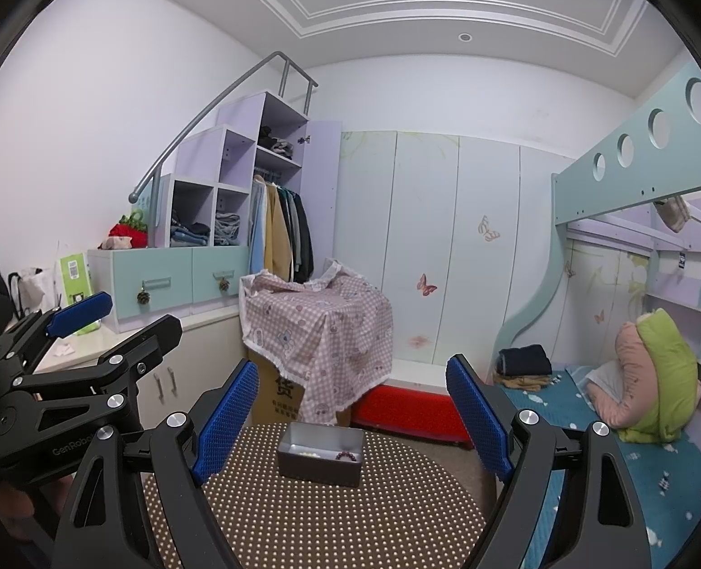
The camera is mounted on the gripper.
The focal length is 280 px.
Question: Where along the depth axis is the brown dotted cloth at x=308, y=522, counting from the camera, in cm? Just the number.
Answer: 31

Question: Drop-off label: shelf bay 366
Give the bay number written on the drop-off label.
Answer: Bay 366

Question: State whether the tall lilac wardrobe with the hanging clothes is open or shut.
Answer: The wardrobe is open.

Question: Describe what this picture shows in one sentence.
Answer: A gripper with two blue-padded jaws reaches into a bedroom with a dotted table, storage units, hanging clothes and a bed.

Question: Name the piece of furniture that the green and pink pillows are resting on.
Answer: The bed

